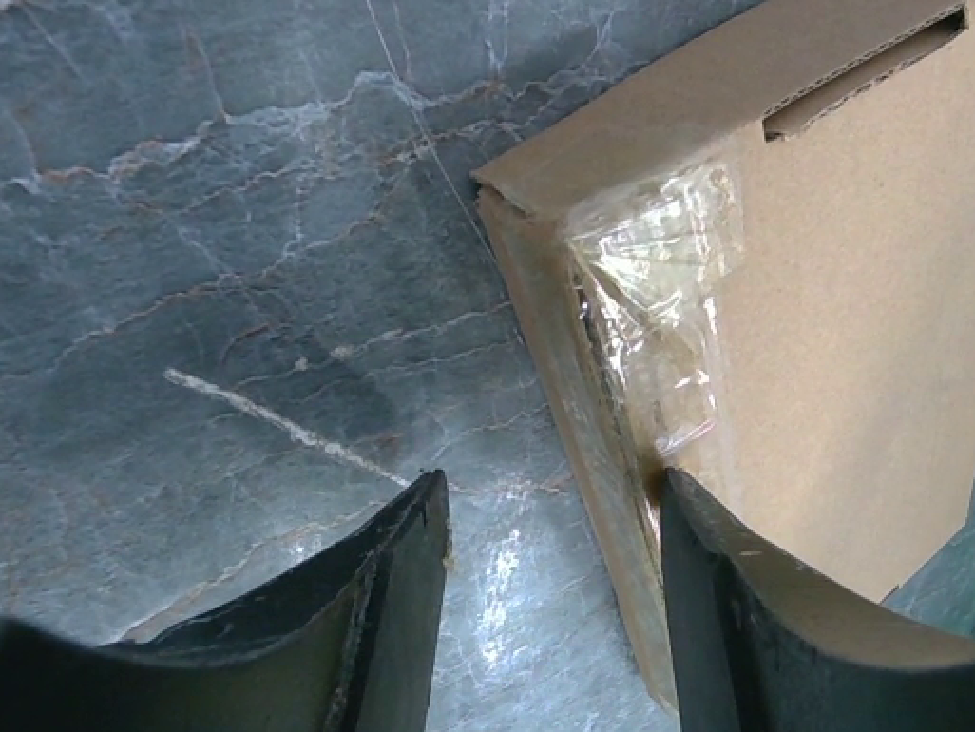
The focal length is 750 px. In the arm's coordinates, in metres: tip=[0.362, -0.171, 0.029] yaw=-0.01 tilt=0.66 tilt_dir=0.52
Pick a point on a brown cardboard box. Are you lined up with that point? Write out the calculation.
Brown cardboard box: at (761, 250)
Going straight down, the gripper lands at: (496, 439)
Offset right in the image: about 0.037 m
Offset up in the image: about 0.046 m
Image right, in the arm's axes = (cos(yaw), sin(yaw)) = (cos(-0.01), sin(-0.01)) = (1.000, -0.010)
Image up, in the arm's axes = (-sin(yaw), cos(yaw)) = (0.010, 1.000)
Move = offset right * image right + offset up * image up = 0.037 * (1.000, -0.010) + 0.046 * (0.010, 1.000) = (0.037, 0.046) m
New position = tip + move = (0.362, -0.171) + (0.037, 0.046) = (0.399, -0.125) m
Length of the move = sqrt(0.037^2 + 0.046^2) = 0.059 m
Lined up (within 0.02 m)? 0.059 >= 0.02, so no
